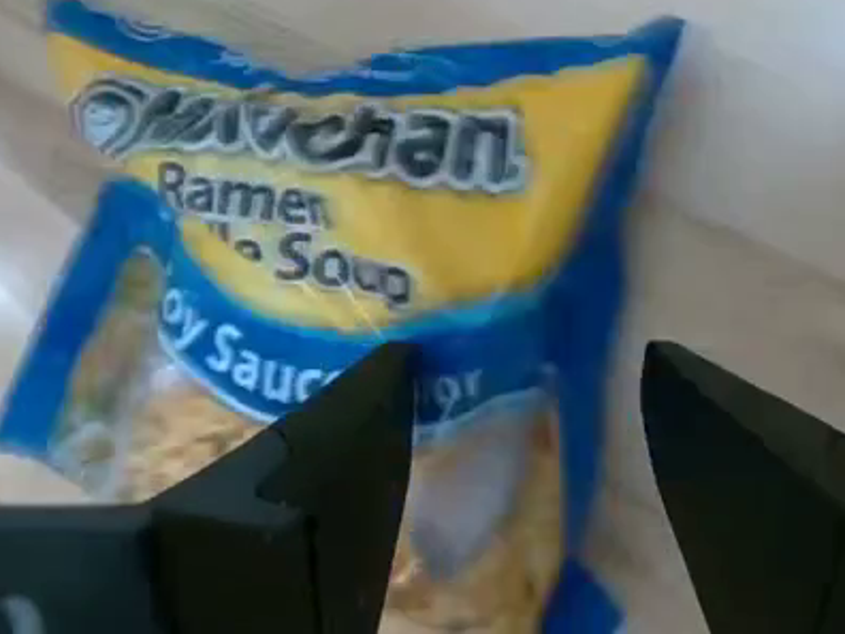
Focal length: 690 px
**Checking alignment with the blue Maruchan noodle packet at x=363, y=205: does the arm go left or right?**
Left.

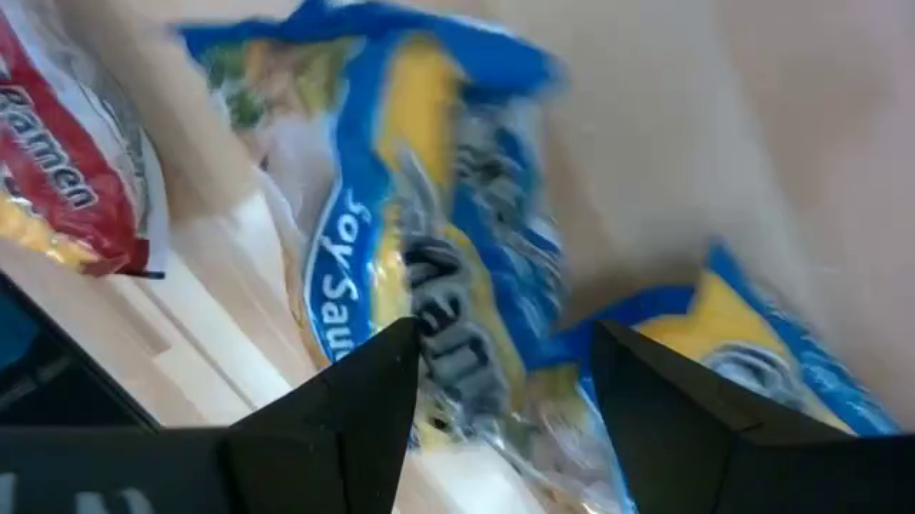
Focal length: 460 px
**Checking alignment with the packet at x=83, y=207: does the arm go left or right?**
Left.

